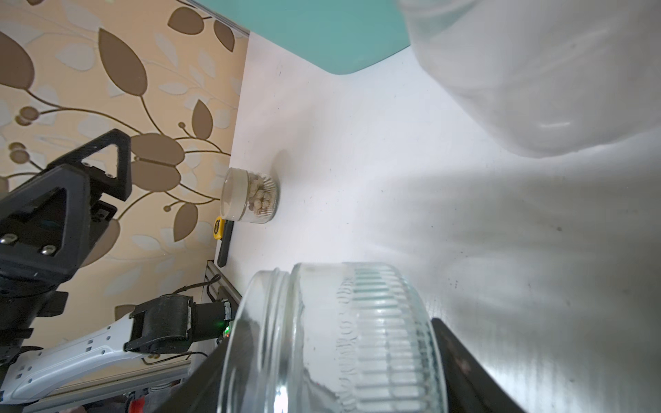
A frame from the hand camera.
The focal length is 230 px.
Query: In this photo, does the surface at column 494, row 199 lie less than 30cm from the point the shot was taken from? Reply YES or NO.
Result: YES
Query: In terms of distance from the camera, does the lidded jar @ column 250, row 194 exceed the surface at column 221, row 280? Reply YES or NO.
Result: NO
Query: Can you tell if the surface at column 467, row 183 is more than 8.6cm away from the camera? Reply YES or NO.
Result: YES
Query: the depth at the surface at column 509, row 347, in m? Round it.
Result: 0.13m
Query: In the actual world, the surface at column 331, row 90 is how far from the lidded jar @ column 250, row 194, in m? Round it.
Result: 0.19m
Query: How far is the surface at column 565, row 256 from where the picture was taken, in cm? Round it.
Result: 12cm
